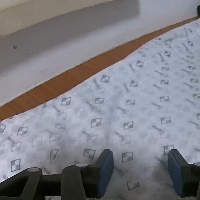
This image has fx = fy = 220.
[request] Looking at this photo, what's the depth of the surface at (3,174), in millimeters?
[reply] Depth: 161 millimeters.
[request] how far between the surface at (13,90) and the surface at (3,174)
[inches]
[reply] Around 4.7 inches.
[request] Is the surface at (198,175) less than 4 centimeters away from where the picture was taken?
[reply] No
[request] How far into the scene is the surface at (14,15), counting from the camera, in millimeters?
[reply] Somewhere near 185 millimeters.
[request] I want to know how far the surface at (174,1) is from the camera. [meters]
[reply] Its depth is about 0.401 meters.
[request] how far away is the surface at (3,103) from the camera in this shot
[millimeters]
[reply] 249 millimeters from the camera.
